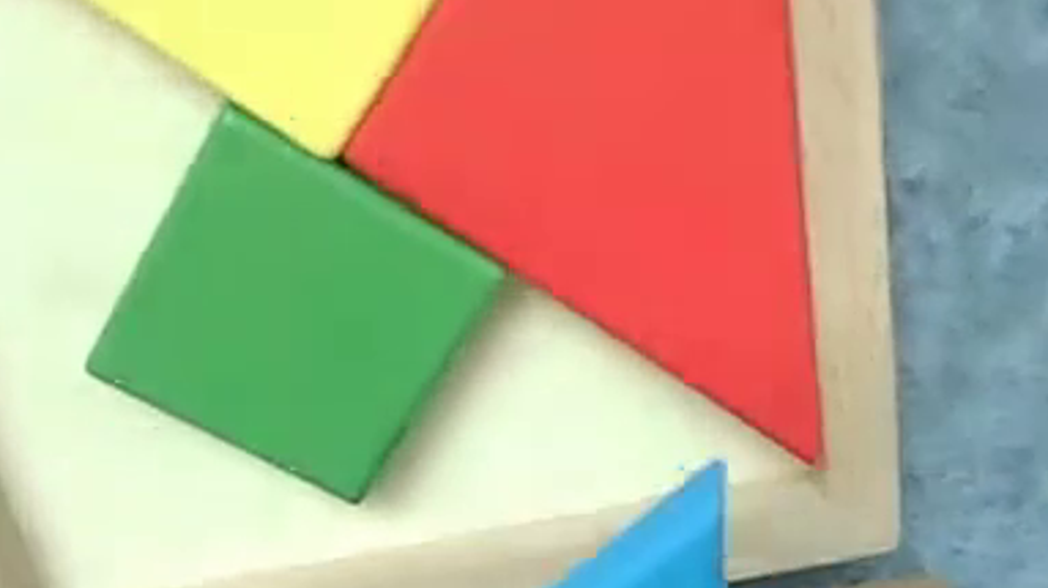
Exceeds 5 cm in width: the green square @ <296, 307>? no
Can you estimate how far the red triangle @ <633, 99> is from the green square @ <296, 307>? Best guess: 4.3 cm.
Checking: how far is the square wooden tray @ <849, 179> from my camera right now? About 13.5 cm from the camera.
